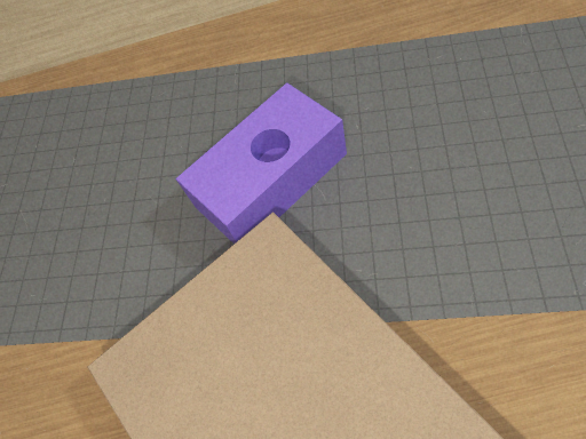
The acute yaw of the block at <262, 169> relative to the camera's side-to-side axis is 44°.
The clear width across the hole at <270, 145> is 27 millimetres.
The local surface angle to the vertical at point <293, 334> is 90°.
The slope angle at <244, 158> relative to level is 0°.
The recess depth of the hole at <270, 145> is 21 millimetres.
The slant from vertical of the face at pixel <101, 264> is 90°.
